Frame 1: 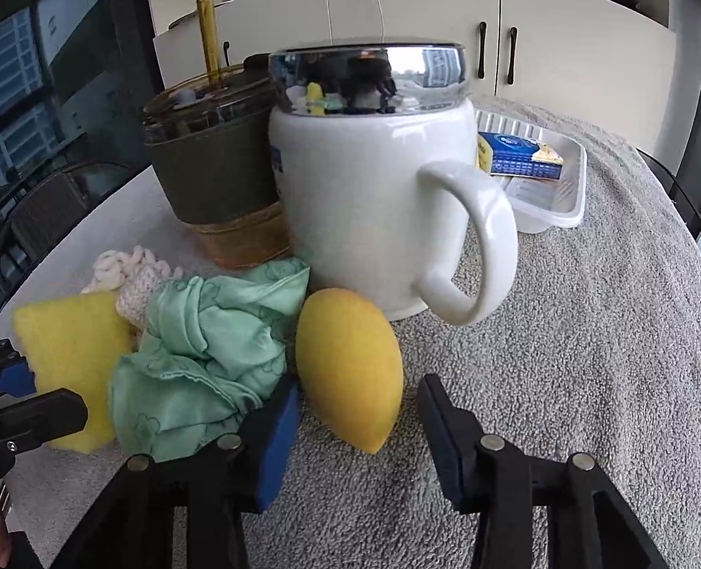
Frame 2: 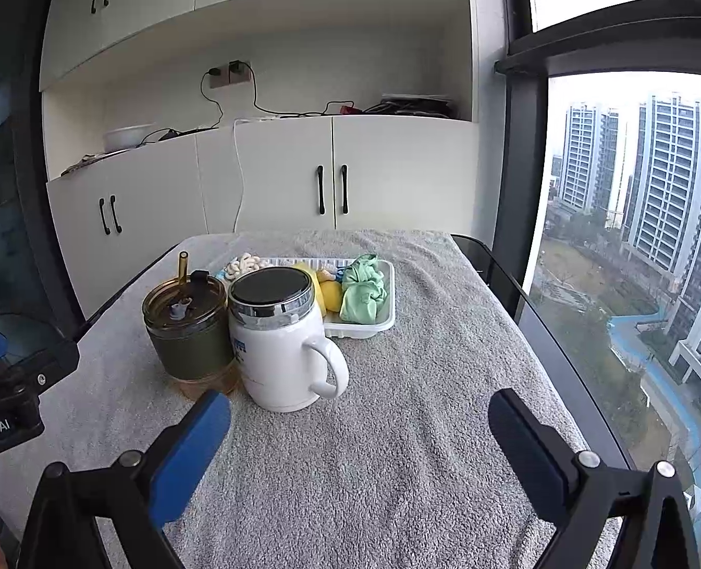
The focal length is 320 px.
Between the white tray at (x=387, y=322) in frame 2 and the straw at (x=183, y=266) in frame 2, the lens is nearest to the straw.
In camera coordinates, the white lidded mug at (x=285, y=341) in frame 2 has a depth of 255 mm.
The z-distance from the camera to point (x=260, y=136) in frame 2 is 759 mm.
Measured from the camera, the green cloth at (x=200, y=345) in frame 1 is 98 mm away.
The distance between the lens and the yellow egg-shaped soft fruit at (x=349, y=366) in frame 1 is 100 mm.
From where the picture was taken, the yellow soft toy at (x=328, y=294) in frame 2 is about 430 mm away.
